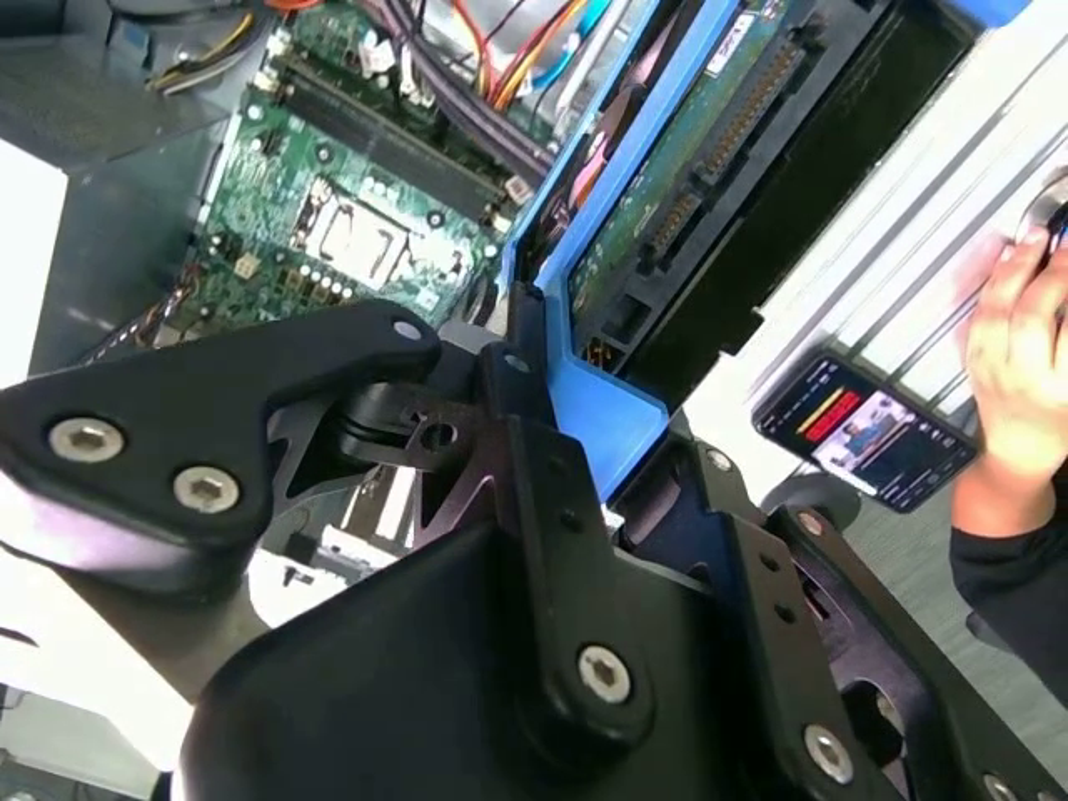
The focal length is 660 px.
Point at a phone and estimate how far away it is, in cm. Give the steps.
Location: (831, 416)
Edge pixels: (840, 476), (890, 391)
Span in pixels = √((890 - 840)² + (476 - 391)²) = 99 px
True span ≈ 7.5 cm
Distance from the camera = focal length · true span / span in pixels = 660 · 7.5 / 99 = 50.0 cm
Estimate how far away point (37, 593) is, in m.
0.063
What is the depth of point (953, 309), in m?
0.440
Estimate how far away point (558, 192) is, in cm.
20.6
